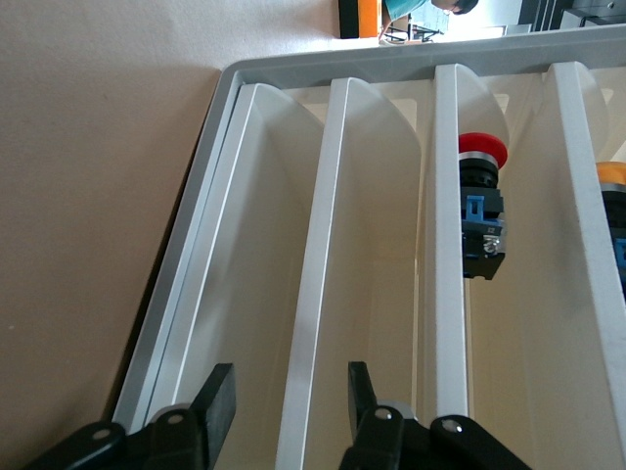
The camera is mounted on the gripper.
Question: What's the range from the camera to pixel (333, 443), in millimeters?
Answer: 214

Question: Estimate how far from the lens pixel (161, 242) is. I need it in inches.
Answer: 8.5

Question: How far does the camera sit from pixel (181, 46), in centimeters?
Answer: 22.0

